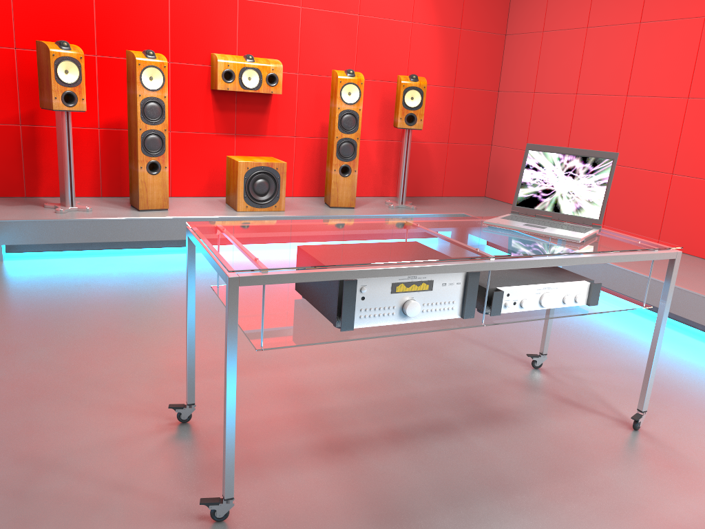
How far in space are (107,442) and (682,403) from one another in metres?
2.18

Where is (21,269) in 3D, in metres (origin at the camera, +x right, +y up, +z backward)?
(-1.92, -0.03, -3.54)

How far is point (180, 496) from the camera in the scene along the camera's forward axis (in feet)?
5.54

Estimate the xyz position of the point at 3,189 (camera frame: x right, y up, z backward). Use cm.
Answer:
(-244, 53, -426)

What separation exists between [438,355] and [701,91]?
8.73 feet

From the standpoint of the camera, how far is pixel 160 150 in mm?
4112

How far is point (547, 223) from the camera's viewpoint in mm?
2203

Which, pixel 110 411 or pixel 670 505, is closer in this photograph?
pixel 670 505

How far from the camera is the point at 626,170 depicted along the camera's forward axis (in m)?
4.48

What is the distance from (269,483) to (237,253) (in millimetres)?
698

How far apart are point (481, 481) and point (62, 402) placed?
144 cm

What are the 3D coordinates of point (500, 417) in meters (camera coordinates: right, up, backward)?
(0.55, -0.56, -2.26)

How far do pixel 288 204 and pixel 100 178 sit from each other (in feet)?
4.61

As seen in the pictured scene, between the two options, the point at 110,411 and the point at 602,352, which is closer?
the point at 110,411

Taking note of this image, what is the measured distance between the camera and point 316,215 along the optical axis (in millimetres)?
4447

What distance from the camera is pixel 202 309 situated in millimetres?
3120

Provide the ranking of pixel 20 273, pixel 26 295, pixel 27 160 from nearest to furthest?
1. pixel 26 295
2. pixel 20 273
3. pixel 27 160

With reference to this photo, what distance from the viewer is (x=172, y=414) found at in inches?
83.0

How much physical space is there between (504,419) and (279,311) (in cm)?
99

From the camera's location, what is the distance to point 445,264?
1.67 m

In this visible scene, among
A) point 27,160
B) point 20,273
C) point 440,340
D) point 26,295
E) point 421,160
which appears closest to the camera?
point 440,340

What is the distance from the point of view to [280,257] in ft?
5.11
